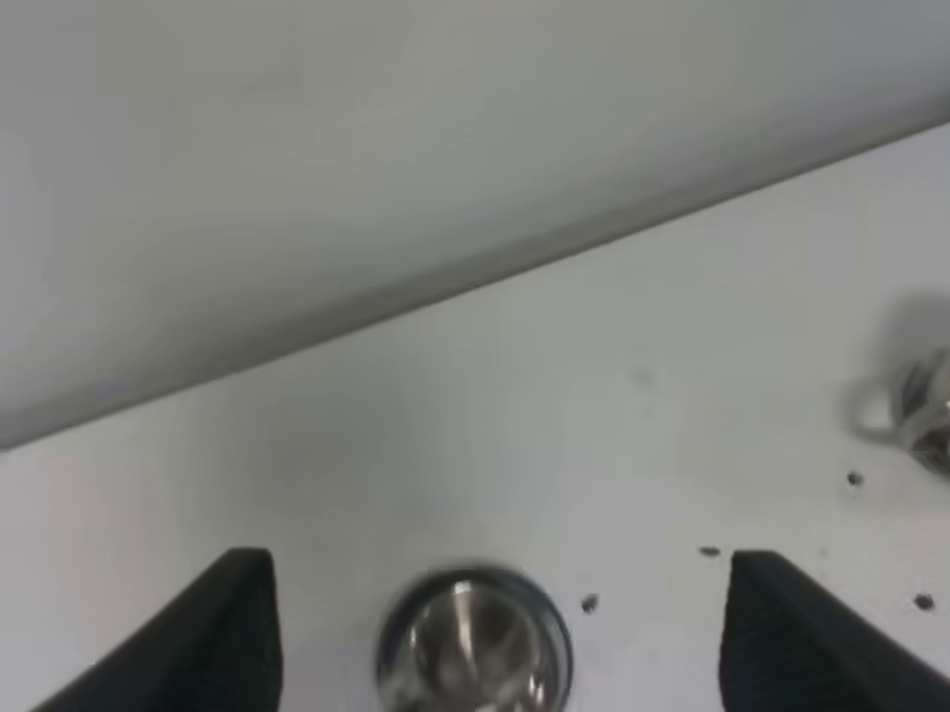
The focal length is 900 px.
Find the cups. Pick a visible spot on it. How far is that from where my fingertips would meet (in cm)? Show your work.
Where the fingertips would meet: pixel (507, 580), depth: about 12.4 cm
Cups: pixel (471, 650), depth: about 43.0 cm
Ahead = object depth - fingertip depth = 43.0 - 12.4 = 30.6 cm
Right of the fingertips: about -0.9 cm
Down from the fingertips: about 10.7 cm
Straight-line distance = sqrt(ahead^2 + right^2 + down^2) = sqrt(30.6^2 + (-0.9)^2 + 10.7^2) = 32.4 cm
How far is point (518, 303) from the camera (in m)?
0.55
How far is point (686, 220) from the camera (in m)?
0.59
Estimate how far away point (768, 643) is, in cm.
10.1
